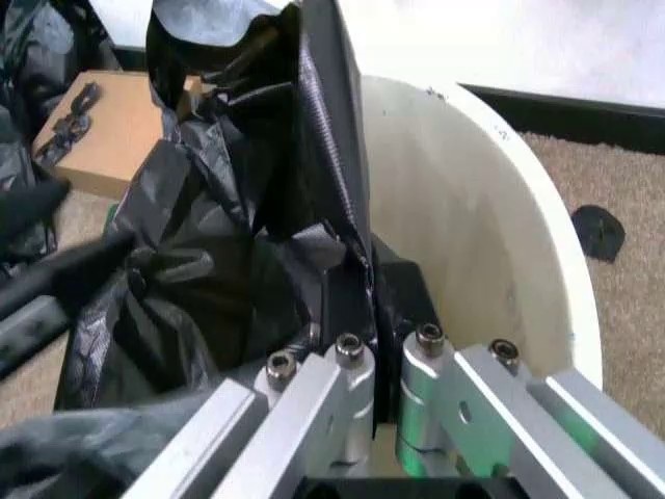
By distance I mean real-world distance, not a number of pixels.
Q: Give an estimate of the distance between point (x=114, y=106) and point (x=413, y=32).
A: I'd say 21.3 inches.
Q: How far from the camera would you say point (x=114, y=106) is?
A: The camera is 24.7 inches from point (x=114, y=106).
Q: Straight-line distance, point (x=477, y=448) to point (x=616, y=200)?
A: I get 20.3 inches.
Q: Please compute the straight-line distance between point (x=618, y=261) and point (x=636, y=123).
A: Around 5.7 inches, point to point.
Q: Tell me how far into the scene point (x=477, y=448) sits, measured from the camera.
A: The camera is 3.0 inches from point (x=477, y=448).
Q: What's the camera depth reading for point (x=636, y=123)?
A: I'd say 17.3 inches.
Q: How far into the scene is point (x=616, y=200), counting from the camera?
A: About 17.5 inches.
